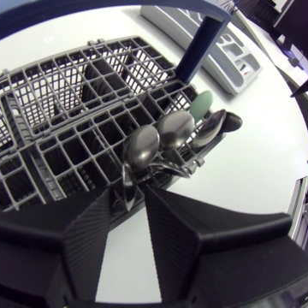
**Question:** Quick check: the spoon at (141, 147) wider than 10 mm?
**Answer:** Yes.

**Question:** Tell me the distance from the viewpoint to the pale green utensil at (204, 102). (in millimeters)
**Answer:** 148 mm.

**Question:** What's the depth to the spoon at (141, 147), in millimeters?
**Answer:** 116 mm.

